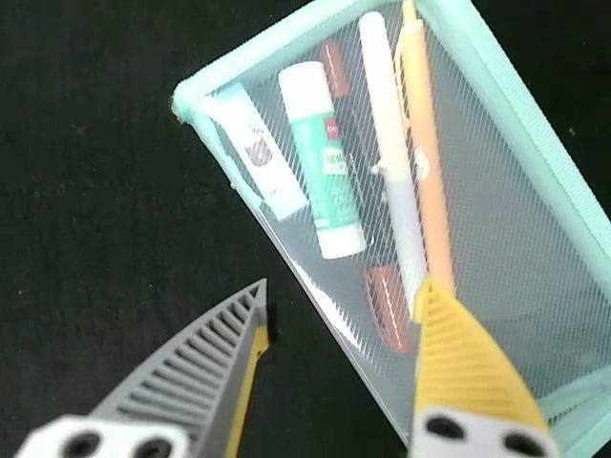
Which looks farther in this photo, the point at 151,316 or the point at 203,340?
the point at 151,316

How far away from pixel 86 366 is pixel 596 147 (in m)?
0.252

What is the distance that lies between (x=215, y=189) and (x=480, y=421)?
15.2 cm

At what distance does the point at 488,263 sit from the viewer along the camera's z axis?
0.561 feet

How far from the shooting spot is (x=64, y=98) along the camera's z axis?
7.66 inches

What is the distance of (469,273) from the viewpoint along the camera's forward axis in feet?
0.560

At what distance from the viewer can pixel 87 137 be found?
19.5 cm

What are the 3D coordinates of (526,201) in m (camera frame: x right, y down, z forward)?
(0.090, -0.008, 0.170)

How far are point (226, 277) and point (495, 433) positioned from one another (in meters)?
0.147

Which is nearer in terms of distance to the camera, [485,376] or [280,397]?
[485,376]

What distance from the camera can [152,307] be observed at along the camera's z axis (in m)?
0.198

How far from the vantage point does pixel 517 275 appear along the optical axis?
17.1cm

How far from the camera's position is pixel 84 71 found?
0.636ft

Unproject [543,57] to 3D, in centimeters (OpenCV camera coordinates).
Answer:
(11.1, -7.4, 19.4)

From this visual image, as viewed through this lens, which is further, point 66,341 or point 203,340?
point 66,341

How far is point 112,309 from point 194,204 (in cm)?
6.1

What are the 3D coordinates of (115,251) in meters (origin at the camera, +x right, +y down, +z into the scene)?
(-0.081, 0.013, 0.197)

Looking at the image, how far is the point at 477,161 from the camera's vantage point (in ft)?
0.554

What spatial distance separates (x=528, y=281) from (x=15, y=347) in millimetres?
223

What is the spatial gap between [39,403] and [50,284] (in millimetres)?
55

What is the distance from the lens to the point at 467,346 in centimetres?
8.7
